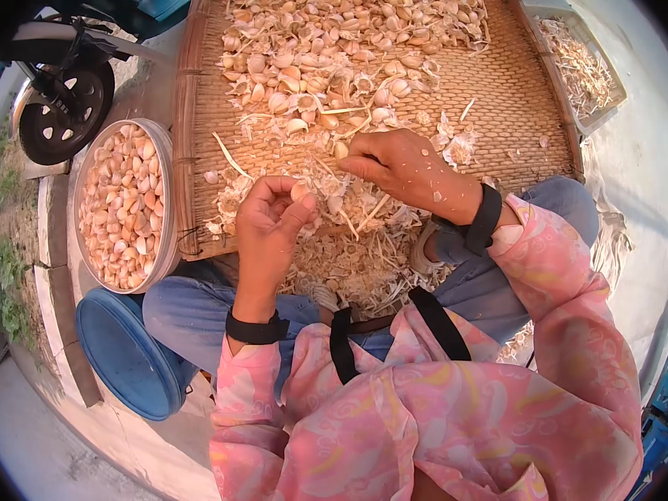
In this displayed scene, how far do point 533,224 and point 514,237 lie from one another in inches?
1.18

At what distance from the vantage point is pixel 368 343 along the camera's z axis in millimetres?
341

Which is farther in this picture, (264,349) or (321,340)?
(321,340)

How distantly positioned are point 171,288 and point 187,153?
215mm

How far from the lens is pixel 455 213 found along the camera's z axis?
21.4 cm

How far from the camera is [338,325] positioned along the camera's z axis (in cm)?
40.3

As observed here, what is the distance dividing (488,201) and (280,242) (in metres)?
0.196

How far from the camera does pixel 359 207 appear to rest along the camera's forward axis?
0.333m

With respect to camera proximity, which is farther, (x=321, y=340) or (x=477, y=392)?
(x=321, y=340)

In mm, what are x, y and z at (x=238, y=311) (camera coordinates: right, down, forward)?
(-93, 59, 234)

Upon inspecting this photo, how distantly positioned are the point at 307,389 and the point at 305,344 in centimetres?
7.0

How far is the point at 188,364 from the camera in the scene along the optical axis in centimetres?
43.3

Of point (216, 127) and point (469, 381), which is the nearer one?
point (469, 381)

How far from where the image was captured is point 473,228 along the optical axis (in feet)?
0.676

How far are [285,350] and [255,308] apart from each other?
0.164m

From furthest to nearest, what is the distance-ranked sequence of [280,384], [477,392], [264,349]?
[280,384]
[264,349]
[477,392]

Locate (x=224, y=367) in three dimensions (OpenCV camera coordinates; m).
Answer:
(-0.119, 0.126, 0.239)

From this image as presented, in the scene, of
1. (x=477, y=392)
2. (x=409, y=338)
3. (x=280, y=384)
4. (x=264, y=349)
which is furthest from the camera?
(x=280, y=384)

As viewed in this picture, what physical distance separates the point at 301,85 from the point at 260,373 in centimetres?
38.5

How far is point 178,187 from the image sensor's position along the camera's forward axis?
0.953ft

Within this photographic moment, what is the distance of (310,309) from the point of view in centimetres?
52.5

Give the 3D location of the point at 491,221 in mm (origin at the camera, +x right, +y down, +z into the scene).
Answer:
(147, -27, 205)

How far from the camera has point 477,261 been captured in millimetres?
319
